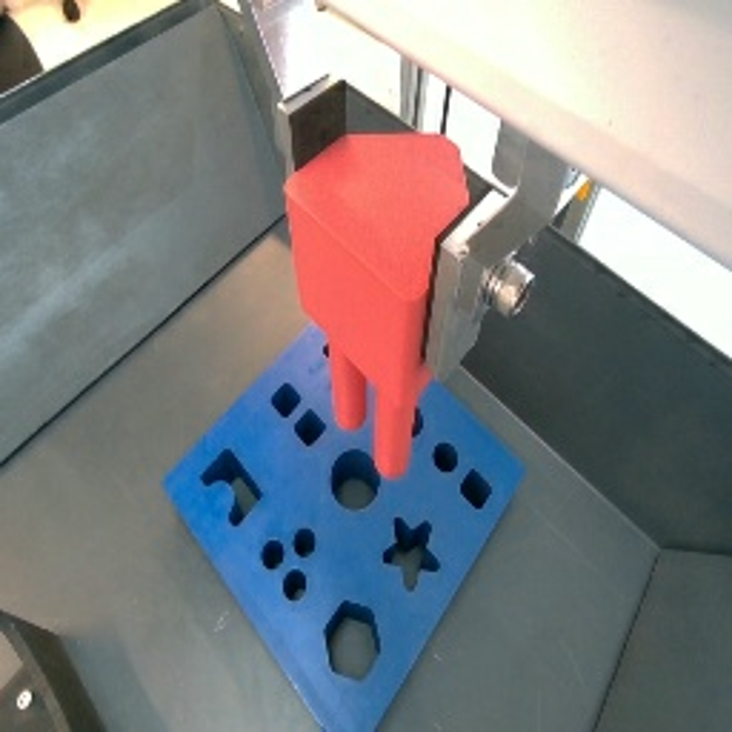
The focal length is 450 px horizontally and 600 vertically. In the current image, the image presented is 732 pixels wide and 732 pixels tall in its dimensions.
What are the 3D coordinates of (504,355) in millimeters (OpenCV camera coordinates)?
(149, -7, 452)

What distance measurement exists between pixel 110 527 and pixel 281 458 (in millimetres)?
176

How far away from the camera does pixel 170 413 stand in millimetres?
471

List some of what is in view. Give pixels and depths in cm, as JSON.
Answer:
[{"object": "board", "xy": [315, 487], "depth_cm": 38.7}, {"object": "peg", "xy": [358, 258], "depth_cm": 12.1}]

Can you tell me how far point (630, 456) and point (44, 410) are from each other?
57.5 cm

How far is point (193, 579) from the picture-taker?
0.401 meters

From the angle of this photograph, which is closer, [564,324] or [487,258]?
[487,258]

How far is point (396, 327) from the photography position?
0.408ft

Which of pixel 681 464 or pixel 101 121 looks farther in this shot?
pixel 101 121

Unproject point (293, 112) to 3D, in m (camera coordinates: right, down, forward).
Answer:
(-0.019, -0.055, 0.128)

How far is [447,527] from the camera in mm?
373

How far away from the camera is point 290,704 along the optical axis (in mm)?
361

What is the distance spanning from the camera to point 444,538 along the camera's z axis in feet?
1.213

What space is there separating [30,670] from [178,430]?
0.191m

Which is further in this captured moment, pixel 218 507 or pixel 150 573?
pixel 150 573

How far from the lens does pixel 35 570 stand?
40.1 centimetres

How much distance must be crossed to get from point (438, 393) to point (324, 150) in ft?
1.010

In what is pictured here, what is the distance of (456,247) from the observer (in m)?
0.104
